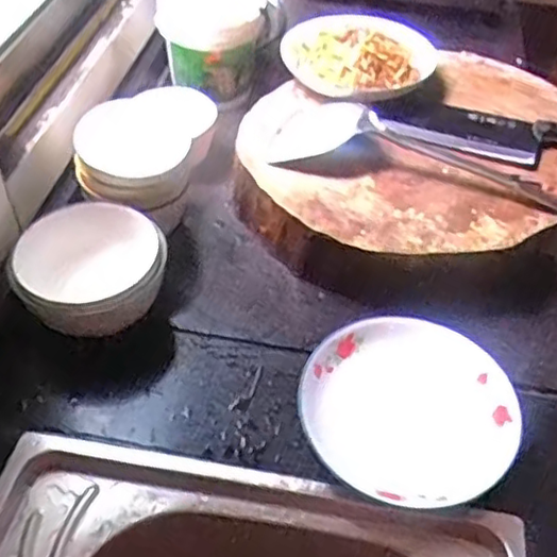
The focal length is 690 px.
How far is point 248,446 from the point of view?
0.60 meters

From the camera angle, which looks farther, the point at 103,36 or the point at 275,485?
the point at 103,36

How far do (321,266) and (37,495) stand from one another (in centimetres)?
33.9

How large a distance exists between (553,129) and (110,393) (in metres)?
0.56

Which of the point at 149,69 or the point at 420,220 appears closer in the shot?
the point at 420,220

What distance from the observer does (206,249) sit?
75.3 centimetres

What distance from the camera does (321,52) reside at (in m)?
0.82

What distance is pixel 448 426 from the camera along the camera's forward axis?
23.83 inches

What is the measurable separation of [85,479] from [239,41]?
560mm

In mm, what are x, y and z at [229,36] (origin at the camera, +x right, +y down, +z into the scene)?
(-62, -301, 857)

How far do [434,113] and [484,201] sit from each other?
0.481 feet

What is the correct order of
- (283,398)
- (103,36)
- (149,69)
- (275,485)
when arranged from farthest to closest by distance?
(149,69), (103,36), (283,398), (275,485)

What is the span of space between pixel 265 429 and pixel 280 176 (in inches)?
10.47

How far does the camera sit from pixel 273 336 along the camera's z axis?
2.239ft

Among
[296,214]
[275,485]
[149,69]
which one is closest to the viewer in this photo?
[275,485]

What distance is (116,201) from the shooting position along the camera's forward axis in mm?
684

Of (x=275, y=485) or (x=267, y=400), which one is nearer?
(x=275, y=485)

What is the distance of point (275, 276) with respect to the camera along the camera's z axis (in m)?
0.73

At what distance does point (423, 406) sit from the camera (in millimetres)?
616

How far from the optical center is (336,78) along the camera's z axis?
0.79 meters

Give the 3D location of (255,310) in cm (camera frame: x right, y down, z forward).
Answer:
(-2.3, 3.3, 69.9)

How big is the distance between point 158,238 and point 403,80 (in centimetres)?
36.3

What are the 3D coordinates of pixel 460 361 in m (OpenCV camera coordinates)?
(0.170, 0.078, 0.639)
